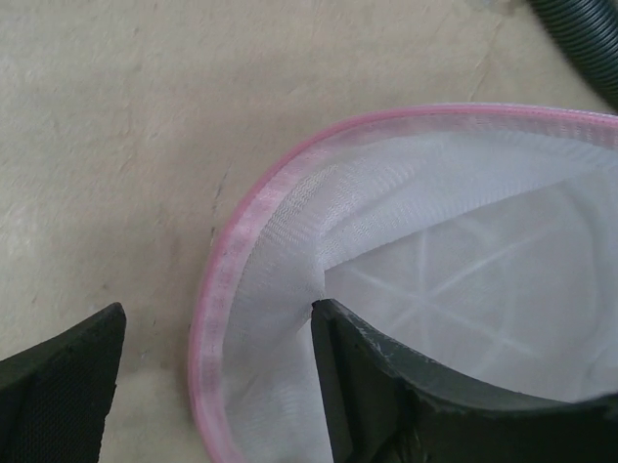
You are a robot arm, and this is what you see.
Prompt: Give me the depth of the black ribbed hose. Roughly is fine. Write numbers in words.
Response: two hundred seven millimetres

Prompt: Give me the depth of the laundry bag near (385,207). Roughly is fine. Write numbers in words.
Response: one hundred sixty millimetres

Prompt: Is the black ribbed hose leftward or rightward of the gripper?
Response: right

Prompt: side-to-side offset of the laundry bag near (385,207) from fingertips
Roughly is fine. Write numbers in words.
Response: right: sixty-one millimetres

